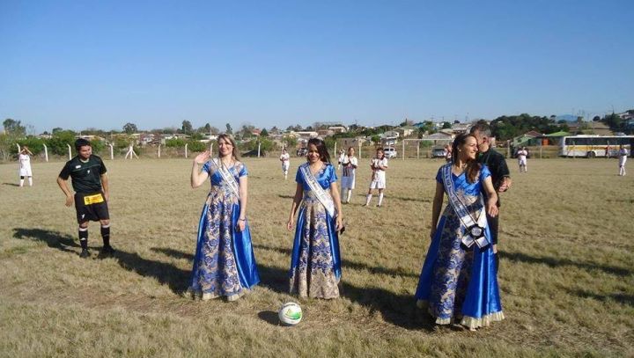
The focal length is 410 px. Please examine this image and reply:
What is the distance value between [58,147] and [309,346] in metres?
48.1

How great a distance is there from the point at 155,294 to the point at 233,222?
148cm

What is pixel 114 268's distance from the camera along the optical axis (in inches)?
253

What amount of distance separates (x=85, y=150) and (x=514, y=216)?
32.3 feet

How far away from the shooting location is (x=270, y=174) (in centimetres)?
2430

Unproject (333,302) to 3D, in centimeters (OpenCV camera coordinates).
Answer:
(20, 149, 498)

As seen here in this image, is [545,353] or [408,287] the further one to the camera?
[408,287]

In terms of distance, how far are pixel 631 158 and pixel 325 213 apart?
47.7 metres

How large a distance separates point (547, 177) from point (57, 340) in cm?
2257

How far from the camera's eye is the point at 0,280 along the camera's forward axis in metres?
5.95

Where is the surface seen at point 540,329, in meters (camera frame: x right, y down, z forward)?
(2.34, 1.58, 4.31)

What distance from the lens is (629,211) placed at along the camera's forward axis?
11047 millimetres

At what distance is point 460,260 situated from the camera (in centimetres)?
413

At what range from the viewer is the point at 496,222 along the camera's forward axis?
4.79 metres

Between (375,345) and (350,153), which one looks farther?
(350,153)

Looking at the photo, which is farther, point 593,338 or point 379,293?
point 379,293

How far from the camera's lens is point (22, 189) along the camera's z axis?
16641mm

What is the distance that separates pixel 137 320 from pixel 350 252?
3846 mm

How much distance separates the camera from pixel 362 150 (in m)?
52.2

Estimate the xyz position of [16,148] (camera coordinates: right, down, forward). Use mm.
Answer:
(-29032, -2975, 39750)

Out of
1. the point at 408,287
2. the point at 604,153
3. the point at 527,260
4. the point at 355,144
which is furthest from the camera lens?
the point at 355,144

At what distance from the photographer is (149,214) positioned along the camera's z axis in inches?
442

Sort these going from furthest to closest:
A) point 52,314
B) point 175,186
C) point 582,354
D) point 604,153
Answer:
point 604,153 > point 175,186 > point 52,314 > point 582,354
